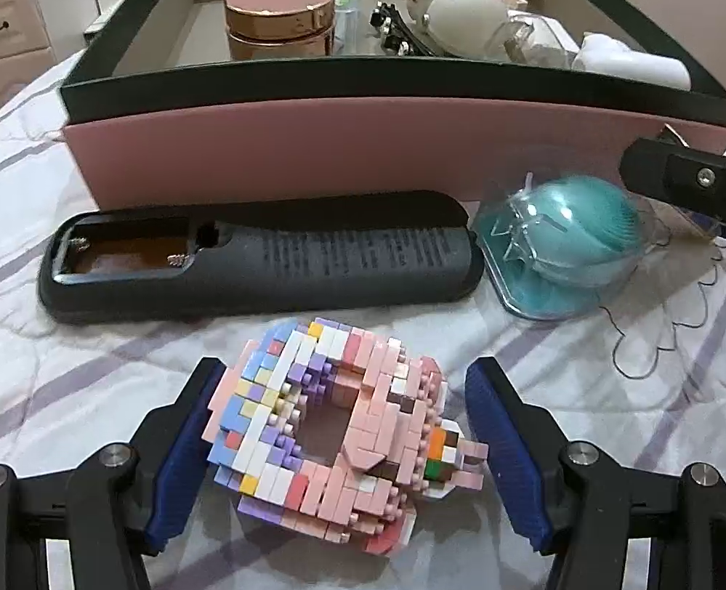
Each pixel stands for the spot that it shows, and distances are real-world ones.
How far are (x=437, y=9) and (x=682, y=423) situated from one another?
216 millimetres

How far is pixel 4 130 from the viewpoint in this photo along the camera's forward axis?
0.579ft

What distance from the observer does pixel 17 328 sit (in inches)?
4.74

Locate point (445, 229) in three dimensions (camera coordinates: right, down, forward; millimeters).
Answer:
(28, -21, 147)

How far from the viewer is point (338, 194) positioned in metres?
0.154

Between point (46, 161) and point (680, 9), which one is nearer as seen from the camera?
point (46, 161)

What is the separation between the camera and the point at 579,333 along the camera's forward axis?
0.141m

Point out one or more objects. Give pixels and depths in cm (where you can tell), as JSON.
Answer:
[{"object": "black remote", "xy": [253, 259], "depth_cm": 13.1}, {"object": "storage box", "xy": [399, 142], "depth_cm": 14.0}, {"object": "rose-gold jar", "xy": [280, 19], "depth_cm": 14.0}, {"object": "clear case", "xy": [566, 244]}]

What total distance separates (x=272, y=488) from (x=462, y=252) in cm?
9.4

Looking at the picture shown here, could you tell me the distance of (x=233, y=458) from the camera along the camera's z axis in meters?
0.085

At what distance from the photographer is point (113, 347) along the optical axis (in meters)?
0.123

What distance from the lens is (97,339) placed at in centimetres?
12.4

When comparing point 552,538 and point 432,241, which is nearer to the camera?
point 552,538

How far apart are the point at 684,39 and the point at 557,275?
1.767 m

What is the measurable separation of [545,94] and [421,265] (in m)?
0.072

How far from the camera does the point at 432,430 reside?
98 millimetres

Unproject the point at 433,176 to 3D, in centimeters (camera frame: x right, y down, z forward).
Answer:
(2.5, -4.1, 15.3)

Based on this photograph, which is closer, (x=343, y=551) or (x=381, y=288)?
(x=343, y=551)
